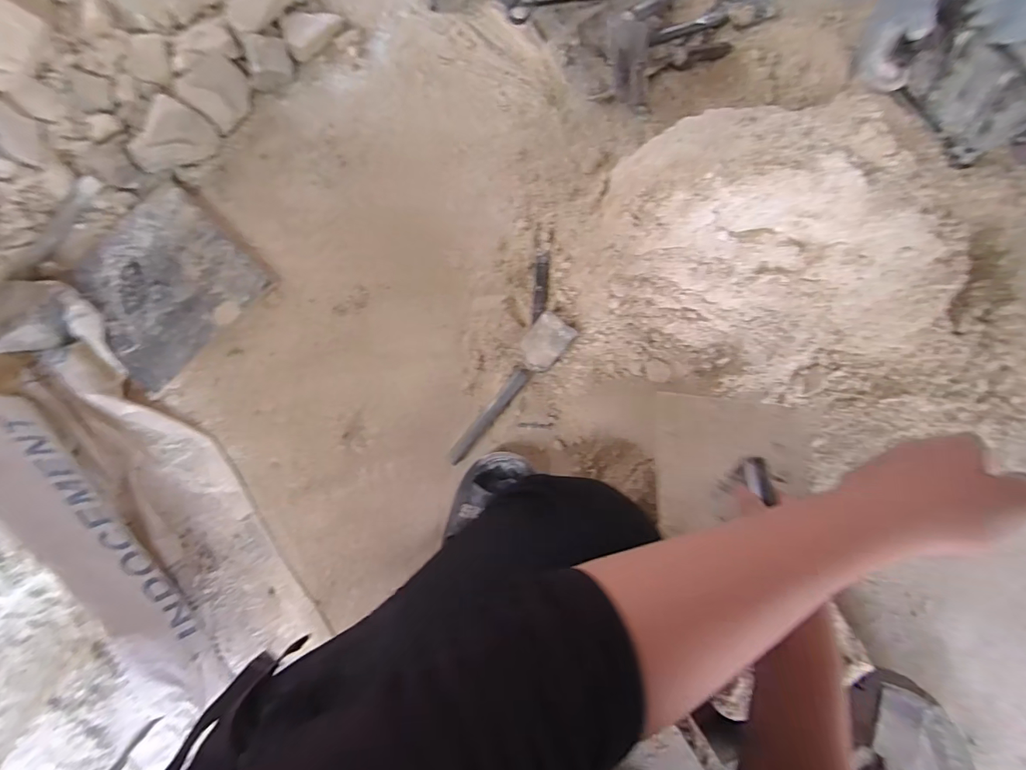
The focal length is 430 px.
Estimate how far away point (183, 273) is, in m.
0.667
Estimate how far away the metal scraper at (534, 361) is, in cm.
64.9
